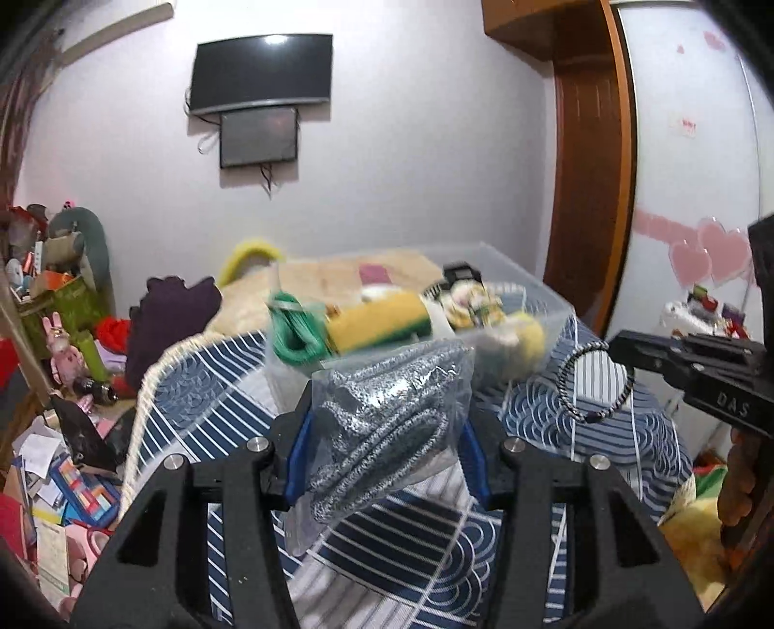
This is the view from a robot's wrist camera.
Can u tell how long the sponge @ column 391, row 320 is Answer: 6.5 cm
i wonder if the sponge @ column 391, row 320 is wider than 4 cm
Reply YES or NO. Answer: NO
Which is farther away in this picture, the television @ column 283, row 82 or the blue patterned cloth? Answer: the television
